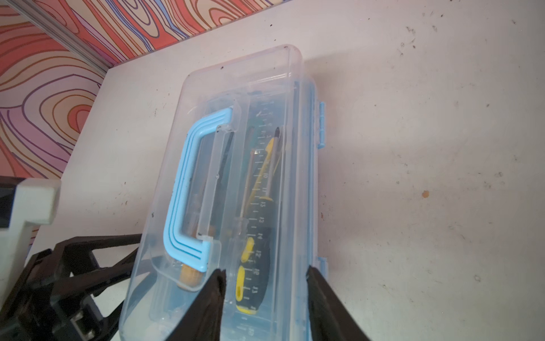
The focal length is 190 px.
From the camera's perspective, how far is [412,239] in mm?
197

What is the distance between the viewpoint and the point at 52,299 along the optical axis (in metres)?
0.136

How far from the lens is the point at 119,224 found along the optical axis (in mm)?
375

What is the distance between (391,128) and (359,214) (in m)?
0.112

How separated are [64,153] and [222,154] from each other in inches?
27.36

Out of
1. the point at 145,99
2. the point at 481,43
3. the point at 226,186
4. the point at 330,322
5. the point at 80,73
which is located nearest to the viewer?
the point at 330,322

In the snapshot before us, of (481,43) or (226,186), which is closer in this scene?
(226,186)

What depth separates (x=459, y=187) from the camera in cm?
19.6

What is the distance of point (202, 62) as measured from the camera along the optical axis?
0.447m

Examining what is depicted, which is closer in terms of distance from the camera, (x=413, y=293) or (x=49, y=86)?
(x=413, y=293)

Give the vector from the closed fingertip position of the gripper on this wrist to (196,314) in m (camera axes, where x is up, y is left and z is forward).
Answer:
(0.004, 0.021, -0.029)

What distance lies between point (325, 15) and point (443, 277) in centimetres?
40.1

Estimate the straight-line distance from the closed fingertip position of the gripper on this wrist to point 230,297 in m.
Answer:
0.071

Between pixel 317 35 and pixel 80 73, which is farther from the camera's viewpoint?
pixel 80 73

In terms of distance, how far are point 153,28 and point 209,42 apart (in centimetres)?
20.4

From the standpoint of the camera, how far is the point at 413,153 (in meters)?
0.222

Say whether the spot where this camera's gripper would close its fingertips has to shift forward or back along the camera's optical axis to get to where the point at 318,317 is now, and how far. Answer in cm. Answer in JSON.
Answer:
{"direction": "back", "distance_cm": 1.8}

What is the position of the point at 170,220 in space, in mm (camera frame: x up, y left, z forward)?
(-41, 80, 168)

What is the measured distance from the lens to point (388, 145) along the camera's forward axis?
0.235 metres

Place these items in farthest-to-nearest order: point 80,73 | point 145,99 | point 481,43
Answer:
point 80,73
point 145,99
point 481,43

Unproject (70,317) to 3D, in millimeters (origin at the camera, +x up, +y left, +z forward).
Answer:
(-103, 142, 141)

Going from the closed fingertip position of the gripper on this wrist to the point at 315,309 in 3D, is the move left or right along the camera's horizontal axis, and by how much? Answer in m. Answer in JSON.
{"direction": "right", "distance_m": 0.023}

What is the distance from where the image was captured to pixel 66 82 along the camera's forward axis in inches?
23.11

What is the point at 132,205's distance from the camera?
14.85 inches

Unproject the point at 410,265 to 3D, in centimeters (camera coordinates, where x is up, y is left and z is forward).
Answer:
(-9.0, -15.0, 19.1)

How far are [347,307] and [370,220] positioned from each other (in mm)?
89

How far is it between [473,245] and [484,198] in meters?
0.045
